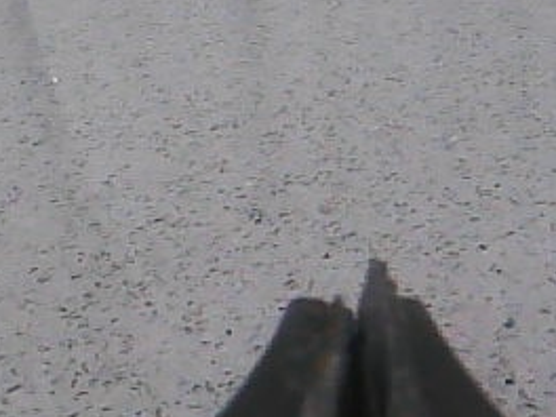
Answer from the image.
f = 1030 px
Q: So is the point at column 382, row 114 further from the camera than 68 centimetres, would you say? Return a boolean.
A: false
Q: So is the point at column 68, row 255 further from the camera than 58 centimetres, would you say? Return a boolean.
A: false
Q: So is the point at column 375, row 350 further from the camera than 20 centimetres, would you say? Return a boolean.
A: false
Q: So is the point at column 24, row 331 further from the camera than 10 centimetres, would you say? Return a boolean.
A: true
